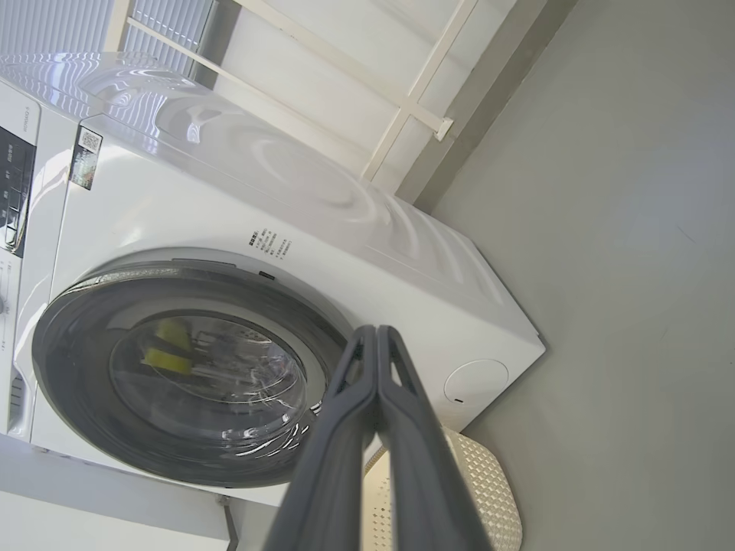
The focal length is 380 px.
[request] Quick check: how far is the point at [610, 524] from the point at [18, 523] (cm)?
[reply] Best guess: 181.3 cm.
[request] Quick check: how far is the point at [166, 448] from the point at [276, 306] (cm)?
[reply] Best guess: 39.0 cm.
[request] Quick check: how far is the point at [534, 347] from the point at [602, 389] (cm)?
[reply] Best guess: 10.1 cm.
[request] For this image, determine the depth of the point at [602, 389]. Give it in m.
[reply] 0.497 m from the camera.
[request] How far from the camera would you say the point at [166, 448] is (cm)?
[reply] Estimated at 62.2 cm.
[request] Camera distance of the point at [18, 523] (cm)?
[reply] About 124.1 cm.
